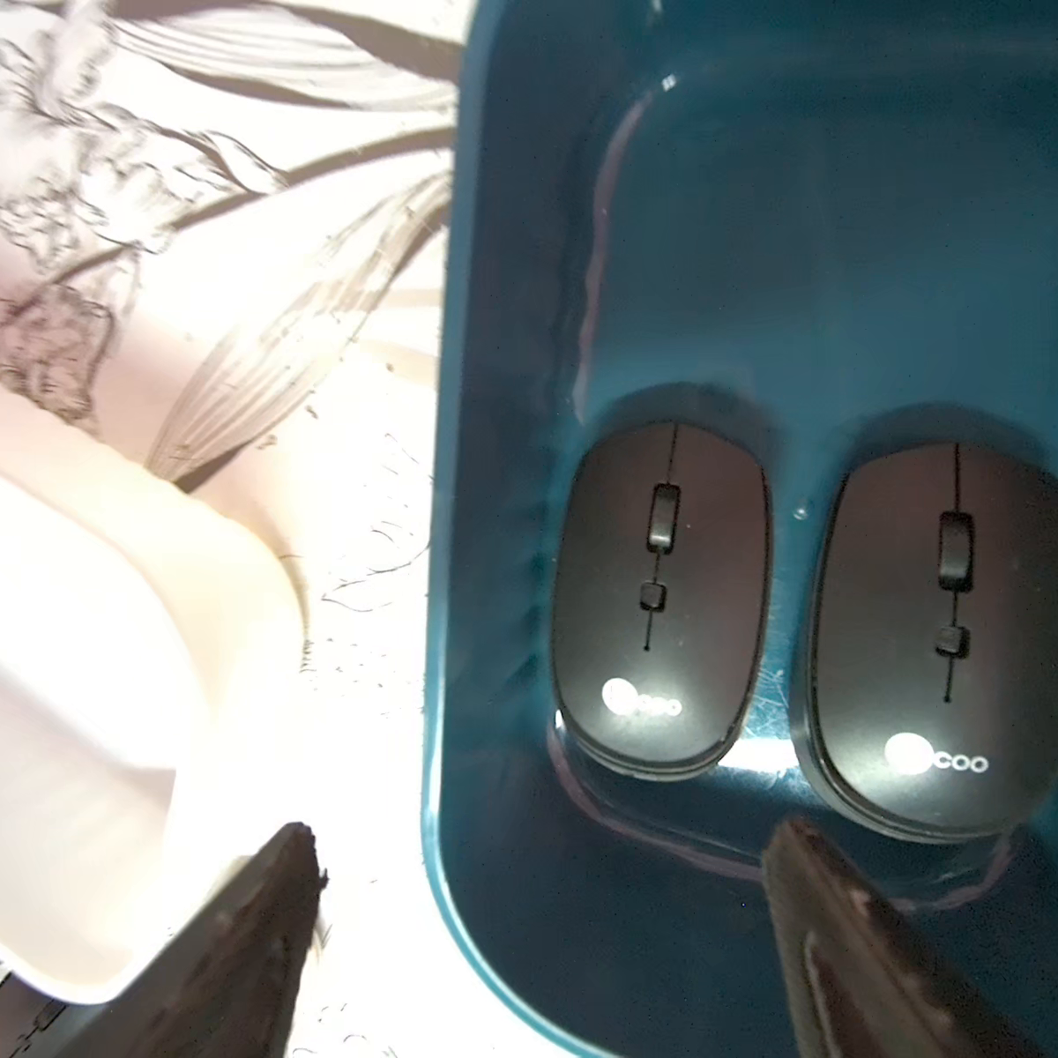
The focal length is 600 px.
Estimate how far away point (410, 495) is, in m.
0.206
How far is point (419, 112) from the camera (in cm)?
18.3
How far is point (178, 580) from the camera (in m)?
0.171
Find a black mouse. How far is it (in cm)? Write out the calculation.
Position in the image: (666, 526)
Edge pixels: (555, 591), (765, 610)
Apparent size = √((765 - 555)² + (610 - 591)²) = 211 px
Real size ≈ 5.6 cm
Distance = focal length · real size / apparent size = 600 · 5.6 / 211 = 15.9 cm
